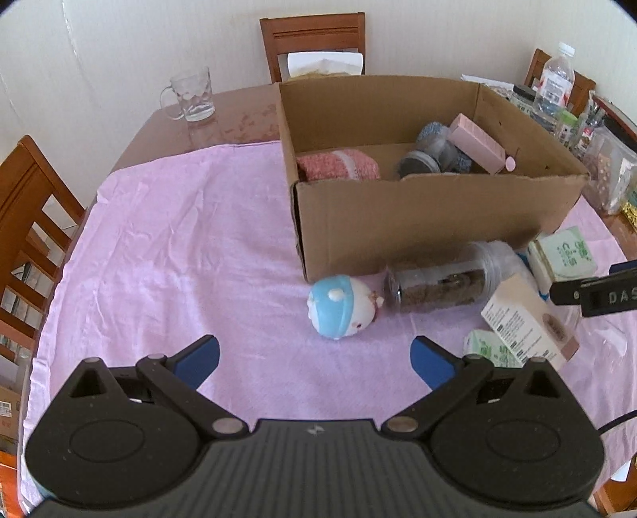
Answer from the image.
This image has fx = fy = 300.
1. For my depth test, please say which of the cardboard box and the jar is the farther object.
That's the jar.
2. Check whether the width of the smooth egg-shaped toy is under 2cm. Answer yes or no.
no
3. For my depth test, please say which of the pink carton and the smooth egg-shaped toy is the farther object.
The pink carton lies farther out.
4. Between the fuzzy coral roll near (339, 165) and the smooth egg-shaped toy near (340, 307), what's the distance?
About 17cm, straight-line.
